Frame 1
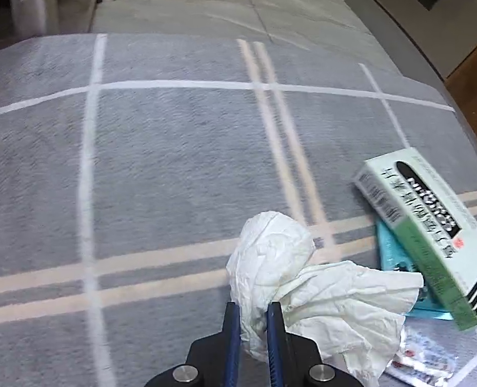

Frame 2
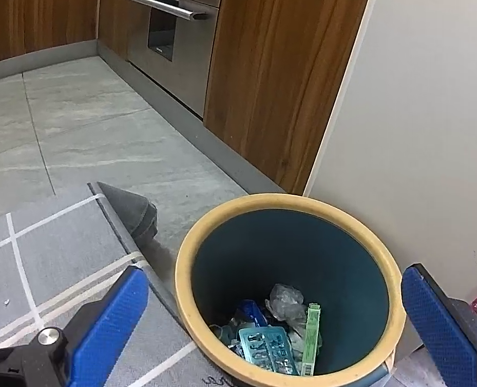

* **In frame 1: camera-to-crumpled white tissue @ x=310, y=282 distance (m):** 0.12
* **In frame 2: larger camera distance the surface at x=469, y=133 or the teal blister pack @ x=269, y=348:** teal blister pack @ x=269, y=348
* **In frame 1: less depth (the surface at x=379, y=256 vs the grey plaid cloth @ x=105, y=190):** grey plaid cloth @ x=105, y=190
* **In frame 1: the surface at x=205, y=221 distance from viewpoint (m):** 0.16
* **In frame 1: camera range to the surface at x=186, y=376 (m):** 0.07
